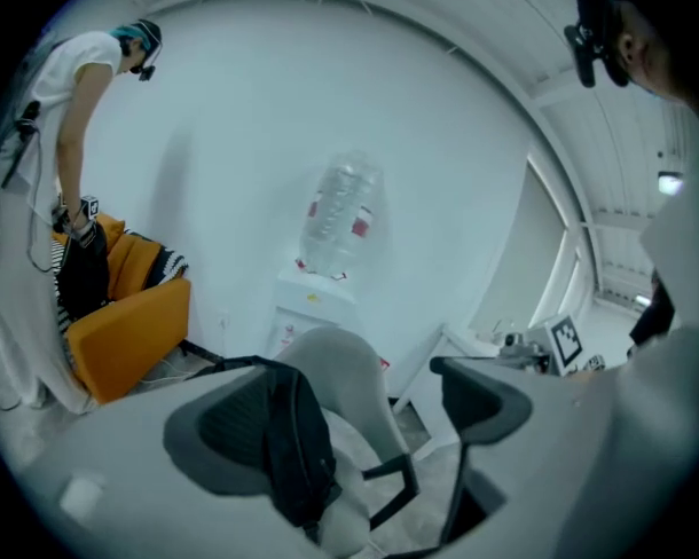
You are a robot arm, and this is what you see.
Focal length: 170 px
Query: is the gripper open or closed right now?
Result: it's open, with a wide gap between the two jaws.
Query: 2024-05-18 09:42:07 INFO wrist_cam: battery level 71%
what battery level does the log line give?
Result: 71%
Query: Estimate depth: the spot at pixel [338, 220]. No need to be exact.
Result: approx. 58 centimeters
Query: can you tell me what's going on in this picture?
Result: it's a fisheye view of a white-walled room with a grey chair, an orange sofa, clear plastic bottles stacked against the wall, and a person in white standing on the left looking down.
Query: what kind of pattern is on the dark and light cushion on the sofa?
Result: black and white stripes
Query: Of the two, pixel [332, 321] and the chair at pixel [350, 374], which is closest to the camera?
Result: the chair at pixel [350, 374]
